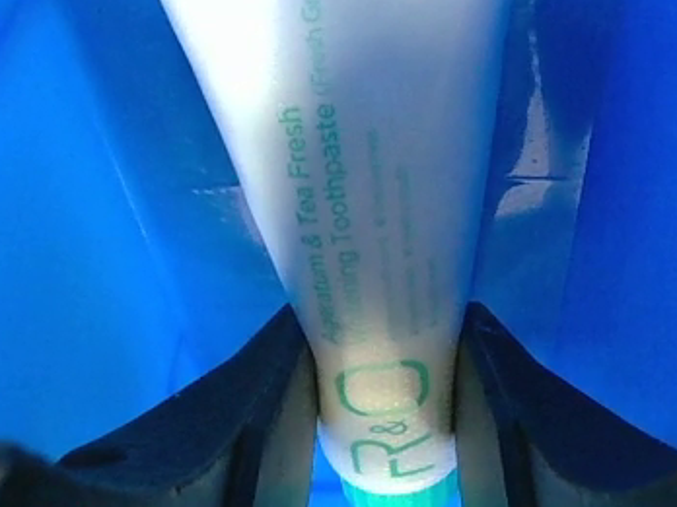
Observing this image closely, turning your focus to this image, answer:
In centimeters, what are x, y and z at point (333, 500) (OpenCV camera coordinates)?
(-0.1, 6.1, 19.4)

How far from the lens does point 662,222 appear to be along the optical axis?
0.108 m

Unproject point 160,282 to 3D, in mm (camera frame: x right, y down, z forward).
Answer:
(-36, 6, 159)

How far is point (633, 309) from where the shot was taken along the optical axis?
12.1 centimetres

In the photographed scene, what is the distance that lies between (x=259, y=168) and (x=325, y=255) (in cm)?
1.5

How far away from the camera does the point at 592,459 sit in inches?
2.86

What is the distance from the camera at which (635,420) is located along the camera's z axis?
123mm

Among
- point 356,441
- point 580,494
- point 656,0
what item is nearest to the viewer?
point 580,494

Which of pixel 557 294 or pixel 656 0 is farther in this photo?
pixel 557 294

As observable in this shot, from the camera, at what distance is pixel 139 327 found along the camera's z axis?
0.498 ft

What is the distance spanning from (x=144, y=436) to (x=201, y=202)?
0.215 ft

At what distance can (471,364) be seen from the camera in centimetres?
11.0

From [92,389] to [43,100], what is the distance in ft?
0.166

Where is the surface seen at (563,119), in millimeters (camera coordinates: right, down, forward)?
(38, -23, 127)

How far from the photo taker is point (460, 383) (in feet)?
0.348

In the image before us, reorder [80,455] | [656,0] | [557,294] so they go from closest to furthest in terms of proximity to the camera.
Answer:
[80,455], [656,0], [557,294]

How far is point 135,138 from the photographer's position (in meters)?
0.132

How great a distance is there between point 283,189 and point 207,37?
0.067 ft

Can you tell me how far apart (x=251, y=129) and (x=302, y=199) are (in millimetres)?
11

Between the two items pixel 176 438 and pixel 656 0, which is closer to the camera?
pixel 176 438

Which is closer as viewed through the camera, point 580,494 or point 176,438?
point 580,494

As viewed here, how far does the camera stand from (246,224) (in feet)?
0.476

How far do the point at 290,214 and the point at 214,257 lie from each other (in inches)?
2.24
